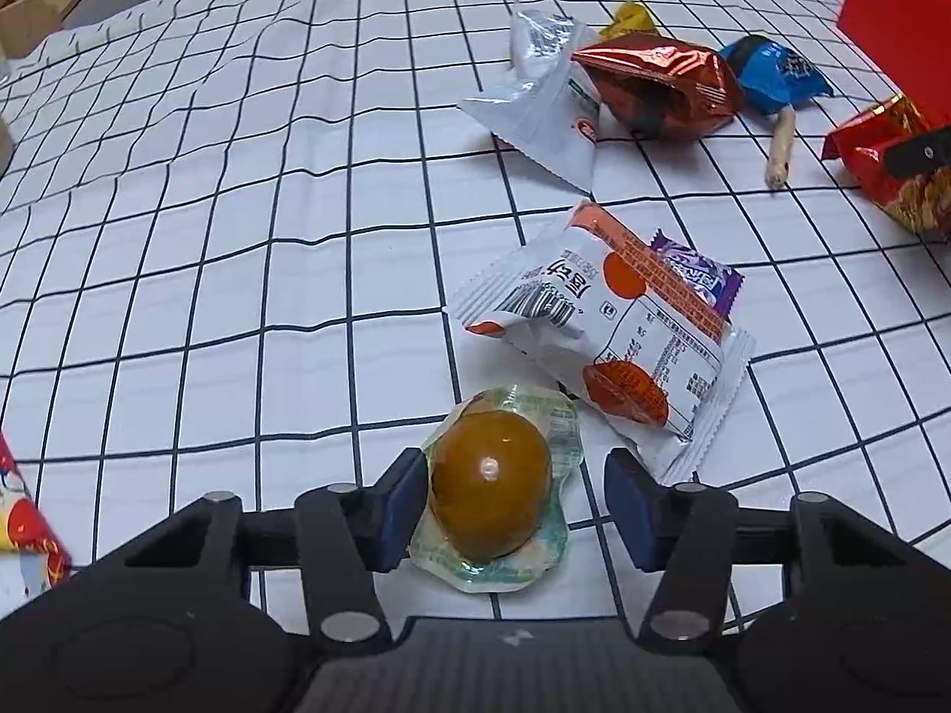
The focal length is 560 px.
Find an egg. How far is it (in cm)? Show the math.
Pixel: (490, 464)
Endpoints: (489, 560), (492, 410)
Size in pixels = sqrt((492 - 489)**2 + (560 - 410)**2) = 150 px
Physical size ~ 4.4 cm
Distance = focal length * physical size / size in pixels = 560 * 4.4 / 150 = 16.4 cm
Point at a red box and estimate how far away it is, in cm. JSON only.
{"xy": [941, 47], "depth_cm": 29.9}
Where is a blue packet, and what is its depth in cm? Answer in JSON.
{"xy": [774, 74], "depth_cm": 28.0}
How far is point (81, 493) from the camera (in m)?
0.167
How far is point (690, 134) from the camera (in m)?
0.258
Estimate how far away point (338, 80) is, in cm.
31.4
